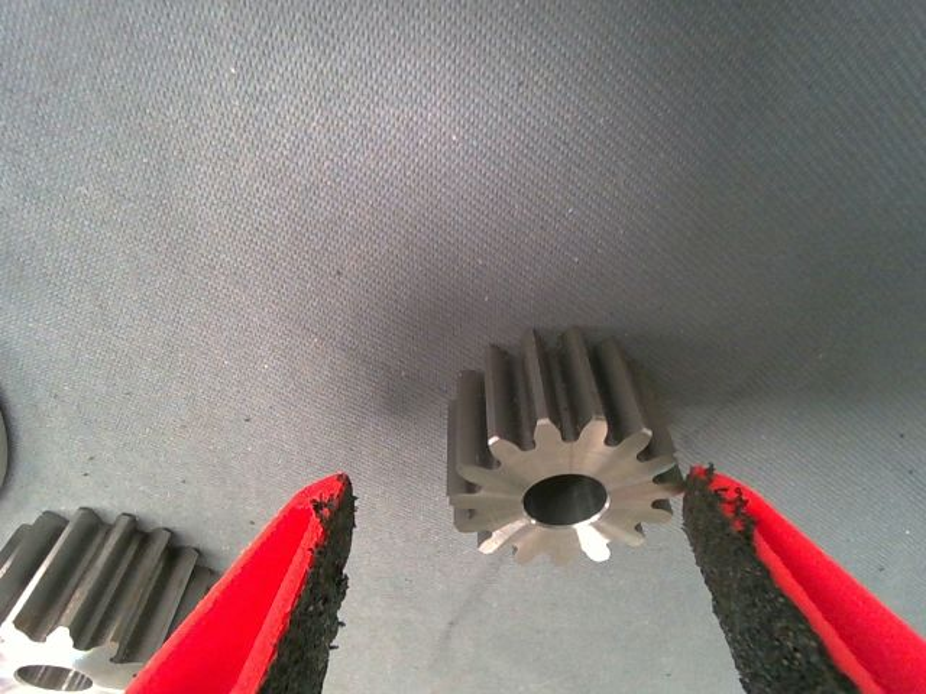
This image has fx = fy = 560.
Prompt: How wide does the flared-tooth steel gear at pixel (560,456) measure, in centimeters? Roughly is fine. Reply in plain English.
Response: Edge to edge, the flared-tooth steel gear at pixel (560,456) spans 4 centimeters.

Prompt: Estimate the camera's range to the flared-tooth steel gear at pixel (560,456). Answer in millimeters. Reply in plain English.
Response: The flared-tooth steel gear at pixel (560,456) has a depth from the camera of 91 millimeters.

